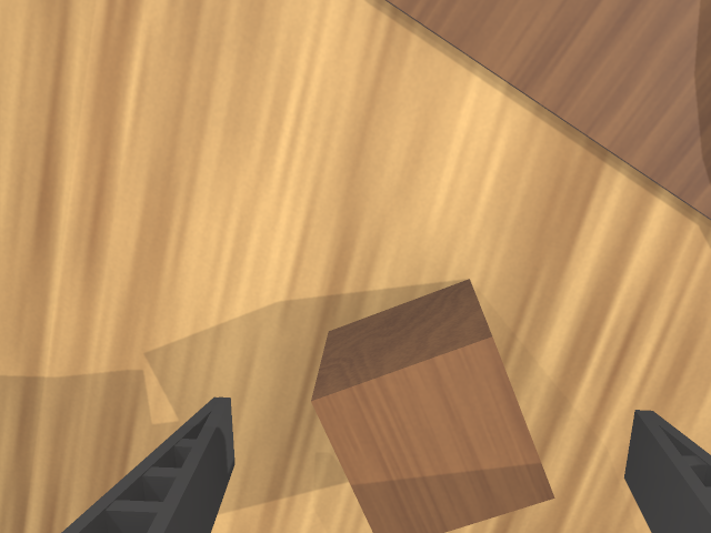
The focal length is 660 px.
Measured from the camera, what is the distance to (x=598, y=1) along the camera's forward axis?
10.1cm

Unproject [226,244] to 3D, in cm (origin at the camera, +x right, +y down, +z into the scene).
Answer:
(-2.3, -0.4, 11.7)

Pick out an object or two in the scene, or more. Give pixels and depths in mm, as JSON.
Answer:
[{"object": "block", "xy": [427, 416], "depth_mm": 94}]

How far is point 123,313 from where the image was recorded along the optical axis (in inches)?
4.79

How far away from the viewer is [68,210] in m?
0.117

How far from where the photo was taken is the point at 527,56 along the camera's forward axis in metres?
0.104

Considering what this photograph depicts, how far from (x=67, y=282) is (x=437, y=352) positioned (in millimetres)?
71

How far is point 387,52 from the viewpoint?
0.107m

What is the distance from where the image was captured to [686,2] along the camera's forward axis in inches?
3.95

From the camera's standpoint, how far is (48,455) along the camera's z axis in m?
0.131

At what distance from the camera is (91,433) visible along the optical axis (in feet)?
0.423

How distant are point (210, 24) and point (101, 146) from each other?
0.092 feet

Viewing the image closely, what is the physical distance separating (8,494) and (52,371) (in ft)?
0.100

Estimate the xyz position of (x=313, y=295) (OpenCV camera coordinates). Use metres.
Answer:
(-0.008, 0.005, 0.119)

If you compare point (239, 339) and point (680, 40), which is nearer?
point (680, 40)

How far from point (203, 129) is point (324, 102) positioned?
0.021 meters
